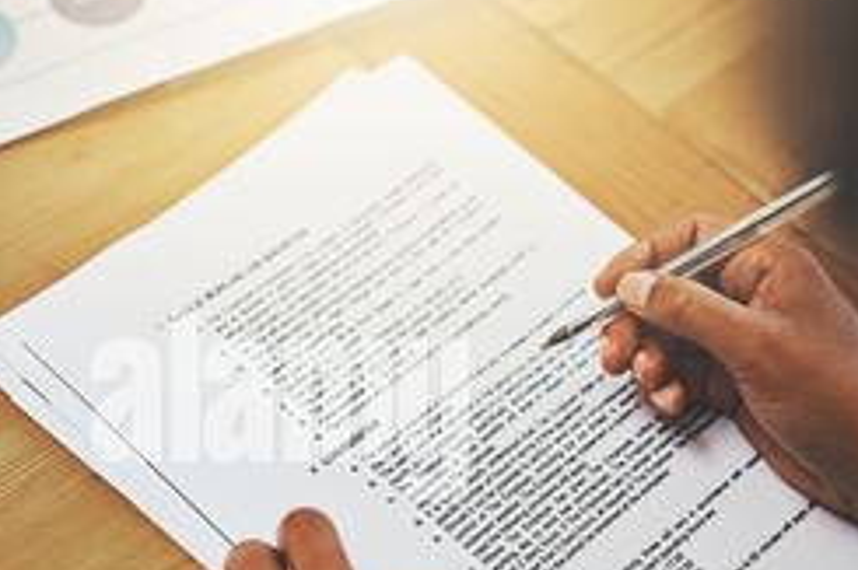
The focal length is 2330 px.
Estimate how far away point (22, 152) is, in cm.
80.2
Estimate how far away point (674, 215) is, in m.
0.805
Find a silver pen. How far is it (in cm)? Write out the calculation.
Location: (716, 250)
Edge pixels: (544, 347), (835, 180)
Size in the image = √((835 − 544)² + (347 − 180)²) = 336 px
True size ≈ 11.2 cm
Depth = focal length × true size / size in the image = 2330 × 11.2 / 336 = 77.7 cm
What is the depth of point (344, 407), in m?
0.753
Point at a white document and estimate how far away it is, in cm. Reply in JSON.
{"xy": [492, 487], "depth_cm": 74.0}
